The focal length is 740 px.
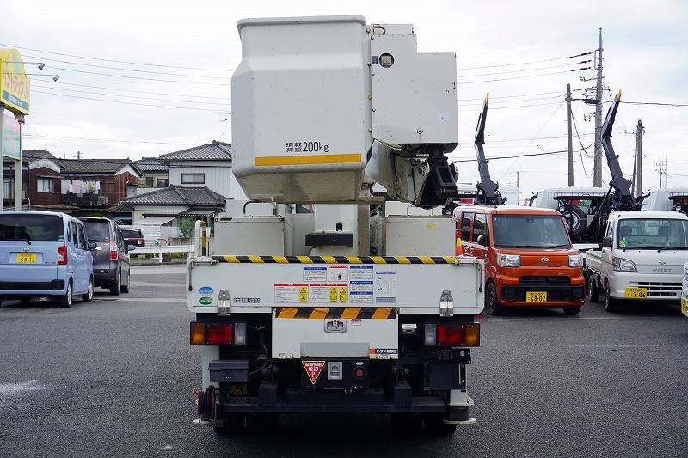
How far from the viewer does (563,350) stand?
422 inches

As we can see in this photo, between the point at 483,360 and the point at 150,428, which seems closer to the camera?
the point at 150,428

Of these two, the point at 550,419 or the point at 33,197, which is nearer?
the point at 550,419

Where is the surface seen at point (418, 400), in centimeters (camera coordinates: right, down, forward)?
(55, 126, 545)

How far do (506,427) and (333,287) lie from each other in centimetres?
223

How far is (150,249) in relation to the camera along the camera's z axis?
118 feet

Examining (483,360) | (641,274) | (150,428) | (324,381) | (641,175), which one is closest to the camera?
(324,381)

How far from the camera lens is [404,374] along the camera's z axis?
5.45 meters

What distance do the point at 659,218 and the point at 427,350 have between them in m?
11.7

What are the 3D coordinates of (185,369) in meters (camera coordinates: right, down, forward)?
(-1.92, 1.70, 8.98)

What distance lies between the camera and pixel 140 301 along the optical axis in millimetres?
17938

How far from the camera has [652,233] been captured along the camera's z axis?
15.4 m

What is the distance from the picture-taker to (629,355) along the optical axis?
10234mm

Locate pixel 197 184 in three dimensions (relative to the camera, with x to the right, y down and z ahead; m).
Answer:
(-10.62, -3.24, 53.66)

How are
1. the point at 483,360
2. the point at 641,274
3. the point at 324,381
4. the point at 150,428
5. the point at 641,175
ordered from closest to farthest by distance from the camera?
the point at 324,381, the point at 150,428, the point at 483,360, the point at 641,274, the point at 641,175

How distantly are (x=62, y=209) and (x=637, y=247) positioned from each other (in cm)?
4896

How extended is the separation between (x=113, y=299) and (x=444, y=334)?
14674mm

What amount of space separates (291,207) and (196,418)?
2140mm

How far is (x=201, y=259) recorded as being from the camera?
543 centimetres

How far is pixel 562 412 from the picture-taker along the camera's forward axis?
698 cm

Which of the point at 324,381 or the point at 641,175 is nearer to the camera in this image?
the point at 324,381

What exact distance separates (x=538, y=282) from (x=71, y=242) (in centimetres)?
982

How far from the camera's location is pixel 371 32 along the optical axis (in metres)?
5.48
